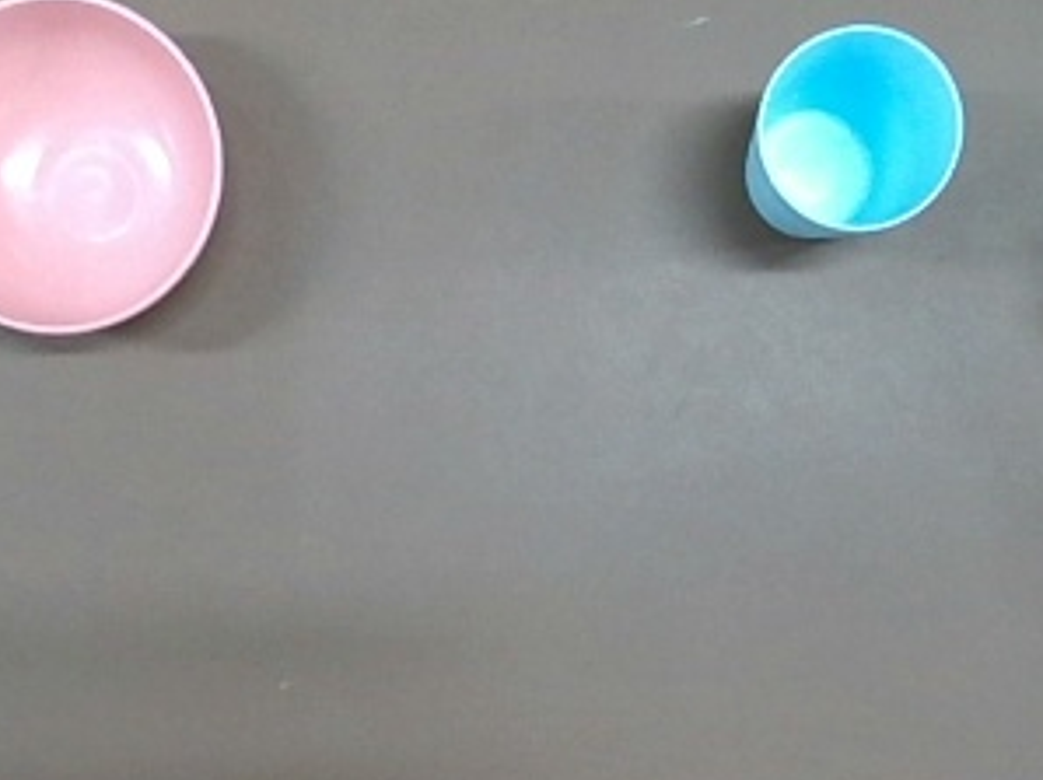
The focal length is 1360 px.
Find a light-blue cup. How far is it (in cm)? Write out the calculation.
Pixel: (862, 127)
Edges: (754, 131), (964, 131)
Size in pixels = 964 − 754 = 210 px
Physical size ≈ 8.7 cm
Distance = focal length × physical size ÷ size in pixels = 1360 × 8.7 ÷ 210 = 56.3 cm
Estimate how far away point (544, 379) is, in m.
0.590
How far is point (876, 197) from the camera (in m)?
0.559
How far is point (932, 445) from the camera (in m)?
0.589
